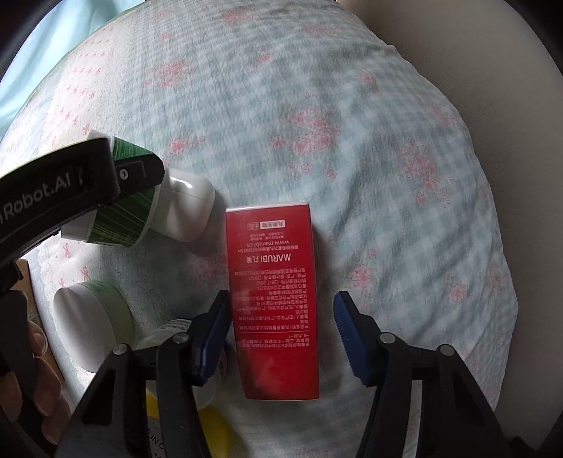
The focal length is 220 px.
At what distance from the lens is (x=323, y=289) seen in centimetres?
13.1

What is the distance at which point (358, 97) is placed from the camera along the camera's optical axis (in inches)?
5.52

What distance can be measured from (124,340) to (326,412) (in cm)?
16.0

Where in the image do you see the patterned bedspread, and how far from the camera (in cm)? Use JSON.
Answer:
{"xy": [352, 140], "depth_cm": 13.6}

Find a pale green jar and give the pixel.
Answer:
(92,327)

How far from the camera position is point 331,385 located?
124mm

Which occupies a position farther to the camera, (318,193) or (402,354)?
(318,193)

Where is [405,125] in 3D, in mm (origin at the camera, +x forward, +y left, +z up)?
(141, -104, 97)

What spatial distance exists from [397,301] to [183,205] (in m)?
0.15

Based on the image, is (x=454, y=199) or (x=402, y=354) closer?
(x=402, y=354)

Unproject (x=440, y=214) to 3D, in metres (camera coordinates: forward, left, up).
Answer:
(0.136, -0.125, 0.021)

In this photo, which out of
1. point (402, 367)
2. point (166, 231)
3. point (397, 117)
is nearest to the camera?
point (402, 367)

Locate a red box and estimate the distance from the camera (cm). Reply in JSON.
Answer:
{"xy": [274, 299], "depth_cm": 9.5}

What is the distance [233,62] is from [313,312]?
0.679 ft

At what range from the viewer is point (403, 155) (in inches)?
5.43

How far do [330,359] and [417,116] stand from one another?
0.701 feet

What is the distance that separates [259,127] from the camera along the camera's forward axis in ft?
0.45

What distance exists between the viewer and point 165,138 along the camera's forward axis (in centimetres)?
13.7

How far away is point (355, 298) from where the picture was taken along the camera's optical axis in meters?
0.13

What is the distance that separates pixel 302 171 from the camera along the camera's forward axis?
0.446 feet
